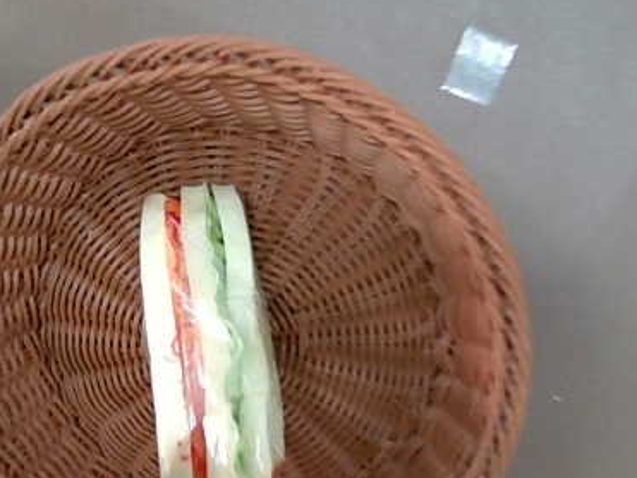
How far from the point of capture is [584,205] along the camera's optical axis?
339mm

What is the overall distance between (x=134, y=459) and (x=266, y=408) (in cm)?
15.1

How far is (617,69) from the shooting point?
1.071 ft

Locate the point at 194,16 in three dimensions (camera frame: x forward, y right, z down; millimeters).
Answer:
(342, -61, -109)

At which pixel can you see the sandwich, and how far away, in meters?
[208,348], 0.279 meters

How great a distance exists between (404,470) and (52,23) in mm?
296

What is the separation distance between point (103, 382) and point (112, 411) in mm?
18

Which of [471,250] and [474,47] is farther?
[474,47]

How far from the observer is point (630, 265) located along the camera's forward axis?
341mm

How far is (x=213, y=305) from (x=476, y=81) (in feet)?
0.546

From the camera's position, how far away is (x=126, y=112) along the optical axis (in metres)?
0.318

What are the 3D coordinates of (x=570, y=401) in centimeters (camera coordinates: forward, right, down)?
(35.7, 13.7, 8.9)

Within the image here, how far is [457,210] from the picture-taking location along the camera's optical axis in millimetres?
286

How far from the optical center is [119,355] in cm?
36.4

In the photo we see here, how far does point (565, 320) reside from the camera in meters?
0.350

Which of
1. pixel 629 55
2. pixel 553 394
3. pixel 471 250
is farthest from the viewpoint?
pixel 553 394

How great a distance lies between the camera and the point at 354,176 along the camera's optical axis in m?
0.340

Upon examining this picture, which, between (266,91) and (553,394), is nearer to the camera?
(266,91)
